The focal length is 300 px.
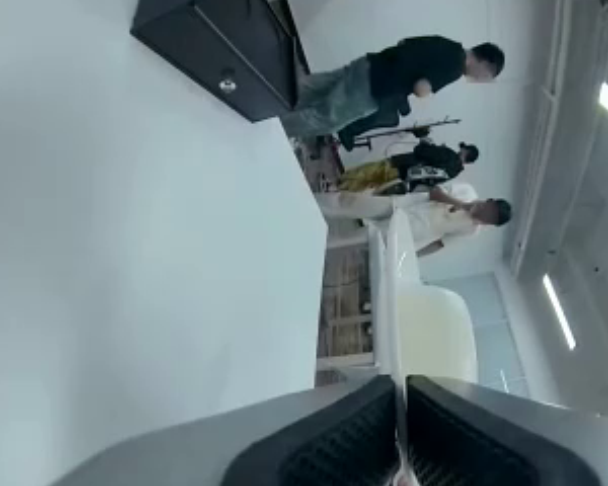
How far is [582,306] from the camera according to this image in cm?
331.3

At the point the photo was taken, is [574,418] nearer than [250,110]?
Yes

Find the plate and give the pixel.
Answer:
(402, 327)

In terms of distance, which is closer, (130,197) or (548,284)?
(130,197)

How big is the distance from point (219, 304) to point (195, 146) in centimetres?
17.2

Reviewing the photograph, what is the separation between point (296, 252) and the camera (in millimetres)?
568

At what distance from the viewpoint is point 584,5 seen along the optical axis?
151.8cm

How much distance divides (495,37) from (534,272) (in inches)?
148.44

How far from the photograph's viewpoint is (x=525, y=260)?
13.386 ft

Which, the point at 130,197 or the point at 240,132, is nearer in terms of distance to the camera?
the point at 130,197

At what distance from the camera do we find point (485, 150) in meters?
3.30

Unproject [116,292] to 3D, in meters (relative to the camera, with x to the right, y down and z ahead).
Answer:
(-0.141, 0.037, 0.227)

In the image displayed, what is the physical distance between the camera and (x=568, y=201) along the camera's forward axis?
2.78 m

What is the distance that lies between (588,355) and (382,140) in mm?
4428

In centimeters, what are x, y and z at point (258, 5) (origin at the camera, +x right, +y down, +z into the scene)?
(-7.6, -30.4, 34.8)

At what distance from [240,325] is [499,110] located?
376.4 centimetres

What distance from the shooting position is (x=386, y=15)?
2.52m

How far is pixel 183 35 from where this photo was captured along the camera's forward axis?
0.26 metres
